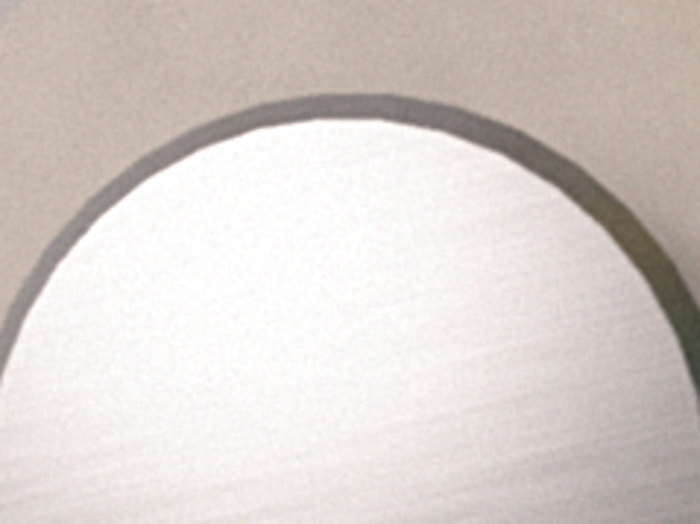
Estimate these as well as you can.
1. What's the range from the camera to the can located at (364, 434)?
0.14 m.
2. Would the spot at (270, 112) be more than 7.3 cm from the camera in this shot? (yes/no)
Yes.
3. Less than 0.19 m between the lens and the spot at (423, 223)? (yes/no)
Yes.
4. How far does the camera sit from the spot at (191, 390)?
0.15 m.
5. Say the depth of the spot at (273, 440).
0.14 m.
